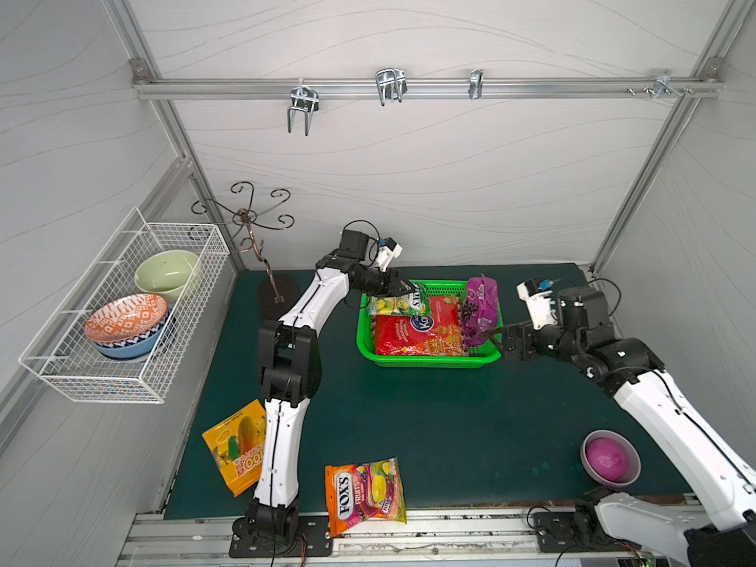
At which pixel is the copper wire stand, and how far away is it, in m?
(243, 217), 0.904 m
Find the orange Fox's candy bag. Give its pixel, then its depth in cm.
(357, 493), 78.1 cm
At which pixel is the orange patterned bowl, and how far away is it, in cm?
(119, 318), 64.2 cm
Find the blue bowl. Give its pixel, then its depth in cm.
(139, 344), 58.2 cm
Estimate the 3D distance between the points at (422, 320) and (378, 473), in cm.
37.9
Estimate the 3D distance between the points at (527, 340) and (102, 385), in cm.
68.3
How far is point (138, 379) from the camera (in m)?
0.55
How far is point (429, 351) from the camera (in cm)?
93.7
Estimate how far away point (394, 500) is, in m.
0.76
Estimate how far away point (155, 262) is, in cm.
72.8
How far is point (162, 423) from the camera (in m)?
0.86
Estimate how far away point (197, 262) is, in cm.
69.9
